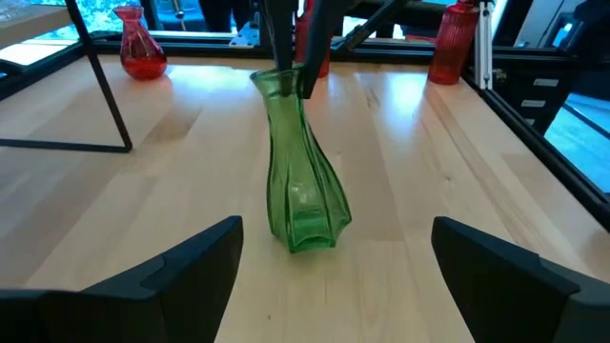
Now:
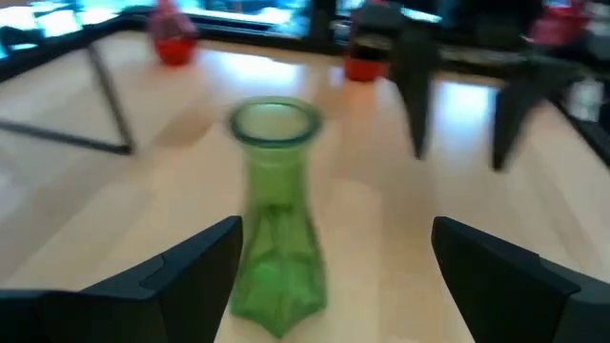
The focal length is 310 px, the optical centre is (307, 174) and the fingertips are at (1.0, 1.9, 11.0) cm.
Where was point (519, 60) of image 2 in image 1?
[433, 49]
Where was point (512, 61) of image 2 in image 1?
[428, 51]
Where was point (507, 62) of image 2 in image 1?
[424, 52]
